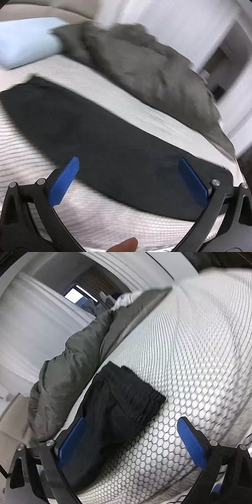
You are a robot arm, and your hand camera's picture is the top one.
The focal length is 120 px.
**Question:** Quick one: depth of the grey blanket at (141, 64)? Measure in meters. Reply in plain English.
**Answer:** Somewhere near 0.578 m.

**Question:** Please compute the straight-line distance between the grey blanket at (141, 64) and pixel (84, 71). Measure in meters. Reply in plain English.
**Answer:** Just about 0.299 m.

**Question:** In terms of distance from the camera, does pixel (84, 71) exceed pixel (46, 170)? (yes/no)
**Answer:** yes

**Question:** I need the depth offset of pixel (187, 31) relative to pixel (77, 96), please. Measure in meters. Reply in plain English.
**Answer:** Pixel (187, 31) is 0.918 m farther back.

**Question:** Find the difference in distance from the camera, pixel (225, 108) versus pixel (188, 81). Measure in meters. Reply in plain English.
**Answer:** 1.467 m more distance.

